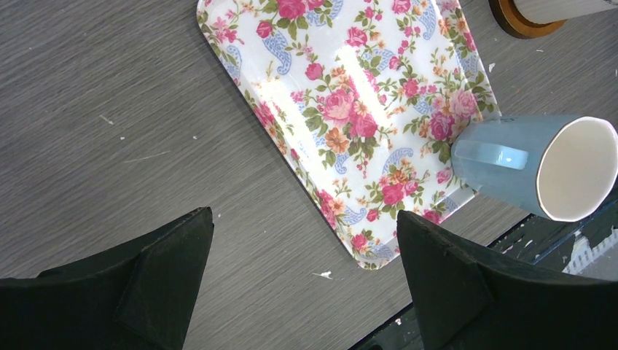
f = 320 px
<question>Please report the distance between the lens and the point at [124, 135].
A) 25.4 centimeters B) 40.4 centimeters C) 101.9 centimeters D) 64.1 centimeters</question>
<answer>A) 25.4 centimeters</answer>
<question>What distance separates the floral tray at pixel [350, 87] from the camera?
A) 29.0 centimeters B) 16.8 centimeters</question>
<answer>A) 29.0 centimeters</answer>
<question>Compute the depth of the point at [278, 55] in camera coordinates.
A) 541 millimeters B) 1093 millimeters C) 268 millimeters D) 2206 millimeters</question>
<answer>C) 268 millimeters</answer>
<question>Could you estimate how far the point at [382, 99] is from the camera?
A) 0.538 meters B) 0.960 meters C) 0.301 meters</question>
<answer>C) 0.301 meters</answer>
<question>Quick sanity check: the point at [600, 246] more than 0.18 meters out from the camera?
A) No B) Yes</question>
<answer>B) Yes</answer>
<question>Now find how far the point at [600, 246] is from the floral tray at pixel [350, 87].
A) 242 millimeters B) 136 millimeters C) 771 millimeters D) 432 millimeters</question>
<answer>D) 432 millimeters</answer>
